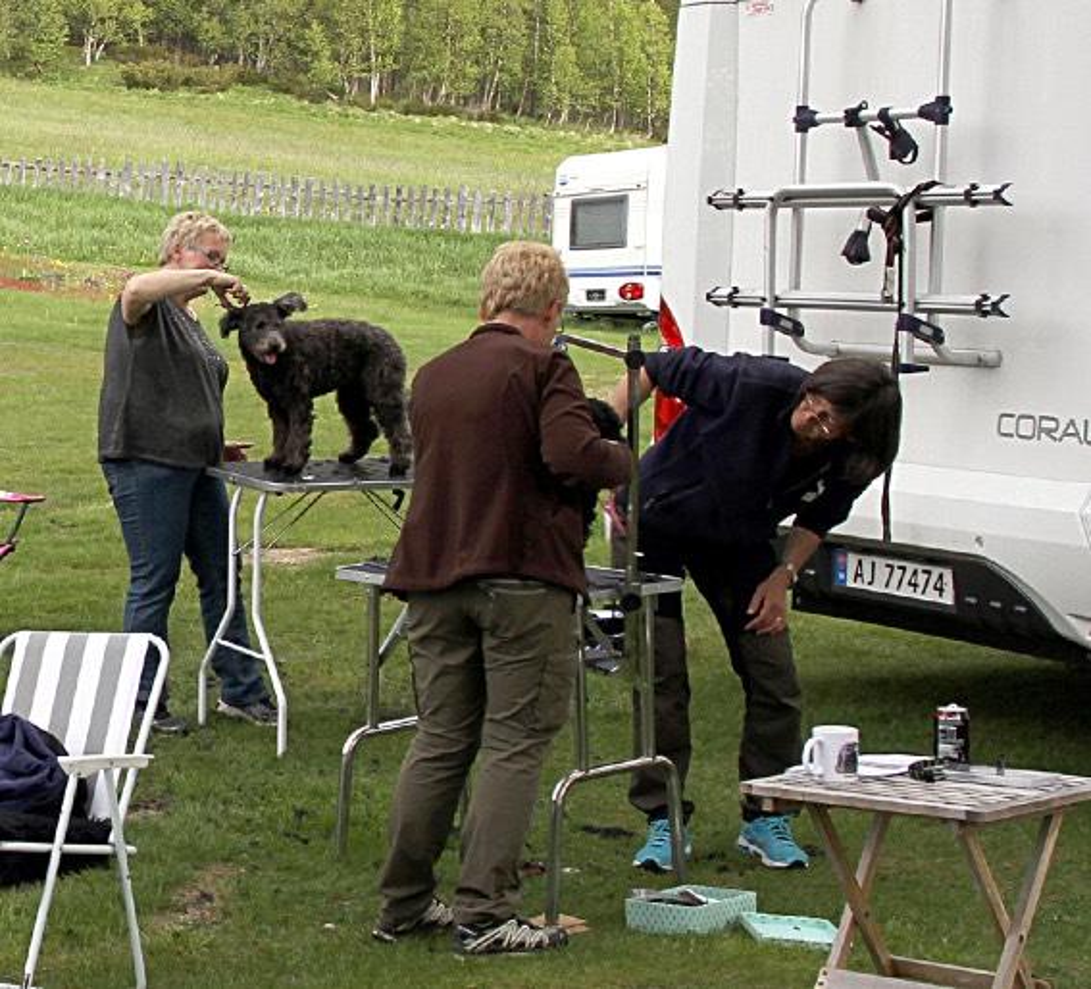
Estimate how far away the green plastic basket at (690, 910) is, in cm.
936.0
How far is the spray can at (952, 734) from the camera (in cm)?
828.9
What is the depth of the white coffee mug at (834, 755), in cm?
791.8
